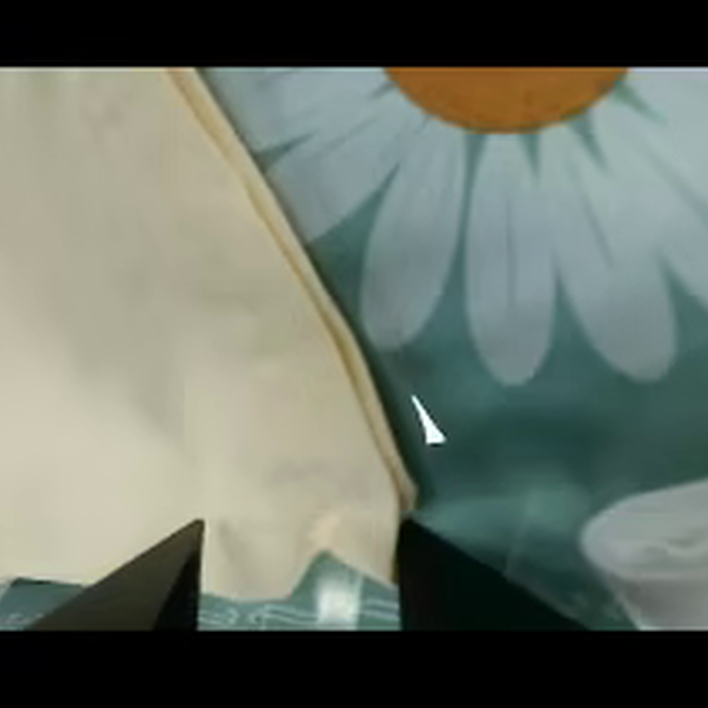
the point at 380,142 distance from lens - 14 centimetres.
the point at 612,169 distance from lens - 13 centimetres.
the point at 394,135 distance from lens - 14 centimetres.
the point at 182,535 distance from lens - 17 centimetres.
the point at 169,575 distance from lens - 15 centimetres.
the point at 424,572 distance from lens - 17 centimetres.
